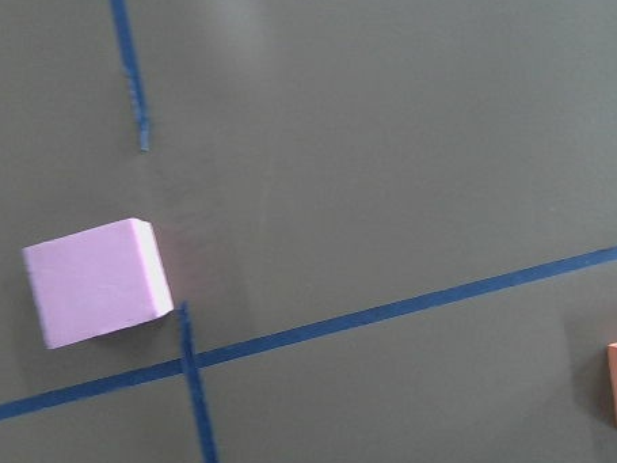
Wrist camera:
How far apart are pixel (376, 274) and pixel (118, 431) in real space, point to point?
19.9 centimetres

Measure the straight-line distance from pixel (456, 398) to pixel (274, 348).
13.2 centimetres

What distance separates pixel (376, 274) from the camera?
43.7 centimetres

I want to know how far pixel (610, 435) is from the camera.
44.8 centimetres

Say the depth of pixel (33, 439).
40.7 centimetres

Roughly how far is pixel (33, 439) from pixel (610, 435) in the actual scene?
39.5 centimetres

